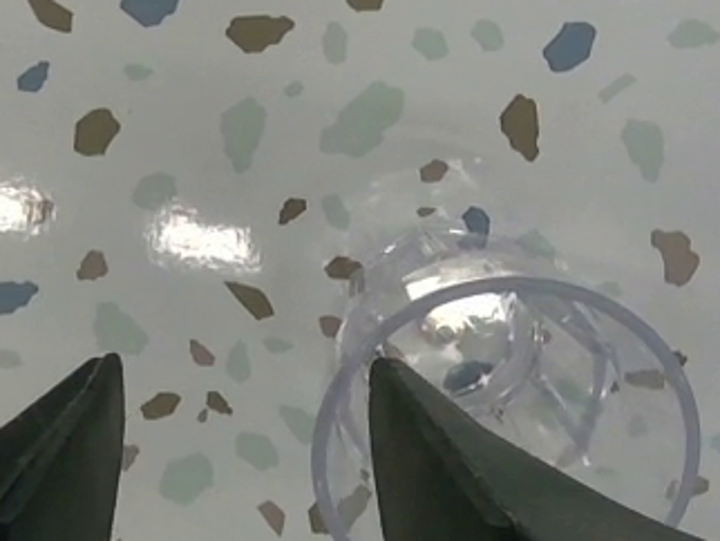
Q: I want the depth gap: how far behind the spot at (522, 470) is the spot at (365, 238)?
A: Roughly 17.5 cm.
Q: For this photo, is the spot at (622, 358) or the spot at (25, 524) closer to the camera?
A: It looks like the spot at (25, 524) is nearer.
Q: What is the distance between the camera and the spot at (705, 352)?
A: Roughly 29.0 cm.
